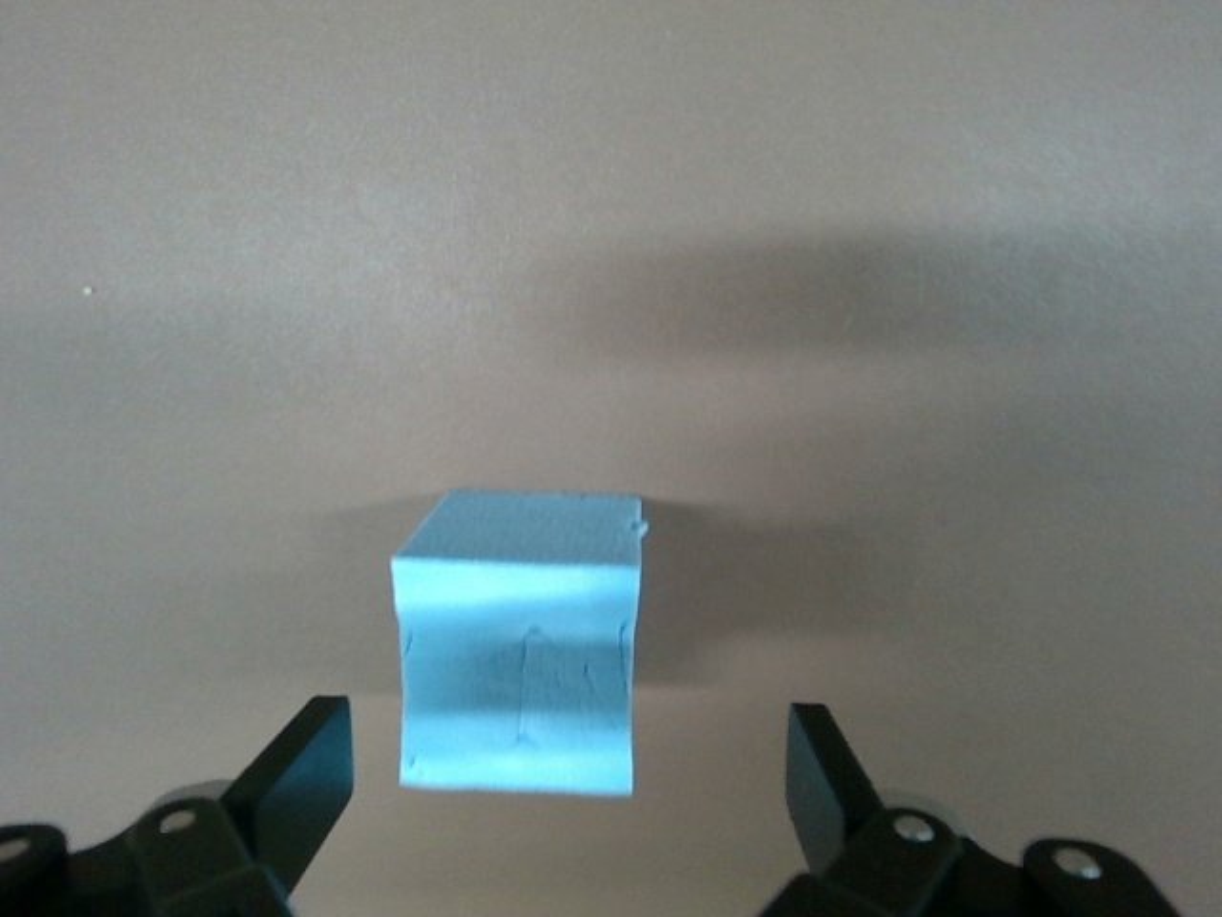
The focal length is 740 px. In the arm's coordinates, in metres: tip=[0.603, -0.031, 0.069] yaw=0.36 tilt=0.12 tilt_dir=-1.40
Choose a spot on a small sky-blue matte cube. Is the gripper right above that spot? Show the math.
Small sky-blue matte cube: pixel (516, 646)
Going straight down, the gripper lands at: (573, 725)
Offset right in the image ≈ -0.012 m
Offset up in the image ≈ 0.019 m
Image right, in the arm's axes = (cos(yaw), sin(yaw)) = (cos(0.36), sin(0.36)) = (0.936, 0.352)
Image up, in the arm's axes = (-sin(yaw), cos(yaw)) = (-0.352, 0.936)
Move = offset right × image right + offset up × image up = -0.012 × (0.936, 0.352) + 0.019 × (-0.352, 0.936) = (-0.018, 0.014) m
Target = tip + move = (0.603, -0.031) + (-0.018, 0.014) = (0.585, -0.017) m
Distance to move = √((-0.018)² + 0.014²) = 0.023 m
Lined up (within 0.02 m)? 0.023 ≥ 0.02, so no
